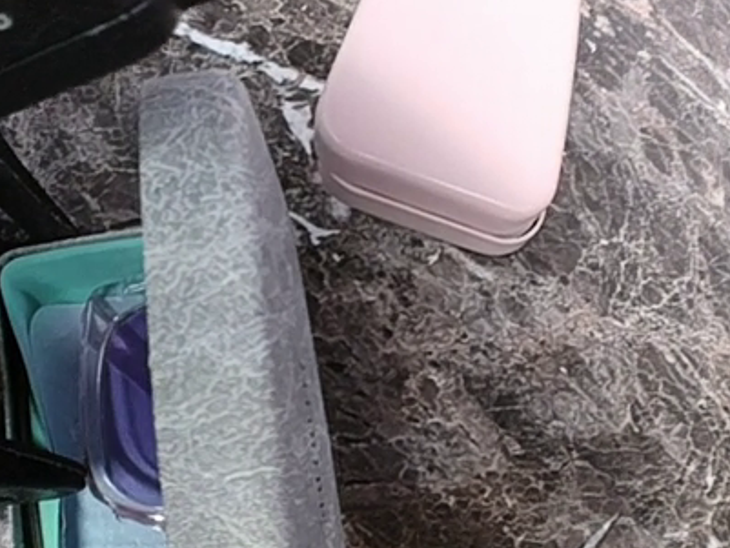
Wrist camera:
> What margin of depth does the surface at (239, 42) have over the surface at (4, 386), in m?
0.051
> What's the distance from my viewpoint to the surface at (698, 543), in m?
0.167
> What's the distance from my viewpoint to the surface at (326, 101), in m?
0.163
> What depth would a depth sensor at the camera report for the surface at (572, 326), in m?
0.184
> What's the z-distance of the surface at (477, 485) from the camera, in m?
0.164
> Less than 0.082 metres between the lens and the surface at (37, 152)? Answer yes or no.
no
